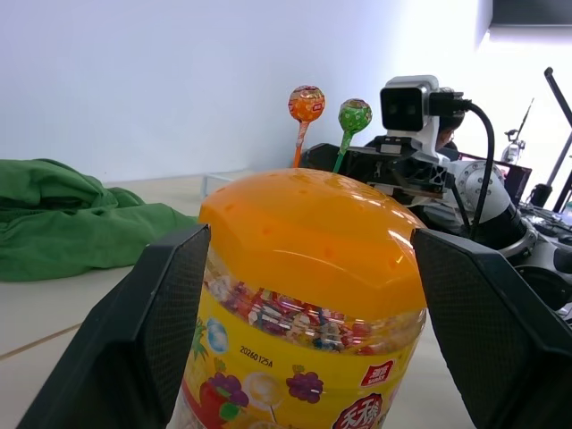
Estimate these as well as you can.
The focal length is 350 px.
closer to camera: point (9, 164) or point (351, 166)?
point (351, 166)
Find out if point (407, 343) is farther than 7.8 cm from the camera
Yes
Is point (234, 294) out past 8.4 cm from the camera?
Yes
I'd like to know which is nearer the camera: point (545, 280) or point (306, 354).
point (306, 354)
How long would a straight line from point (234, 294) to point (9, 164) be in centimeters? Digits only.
37.8
